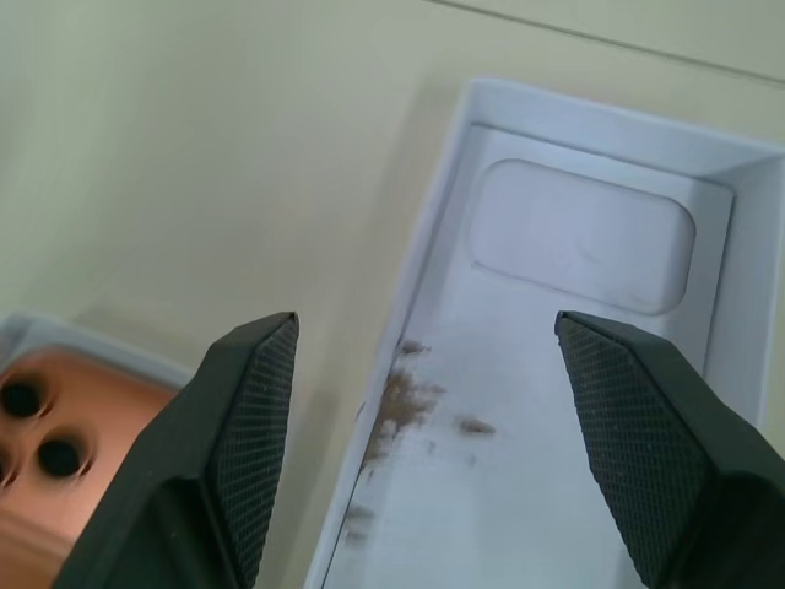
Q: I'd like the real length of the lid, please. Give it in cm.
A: Approximately 7.5 centimeters.
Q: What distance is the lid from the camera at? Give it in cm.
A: Approximately 16.6 centimeters.
